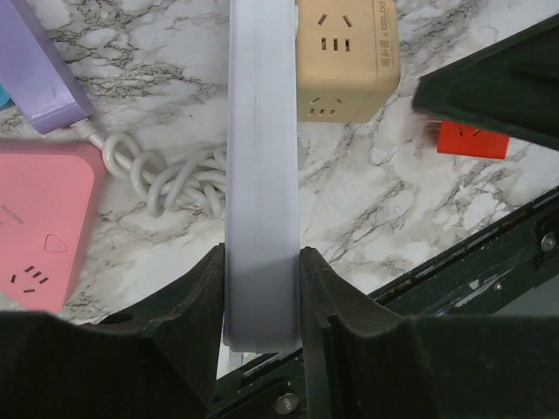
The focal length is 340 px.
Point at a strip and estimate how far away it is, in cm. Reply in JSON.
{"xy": [261, 157], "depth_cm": 14.1}
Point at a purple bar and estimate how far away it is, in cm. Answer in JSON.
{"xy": [39, 70], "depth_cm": 20.0}
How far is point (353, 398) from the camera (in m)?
0.06
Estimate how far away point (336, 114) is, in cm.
21.7
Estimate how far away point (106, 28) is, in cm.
24.5
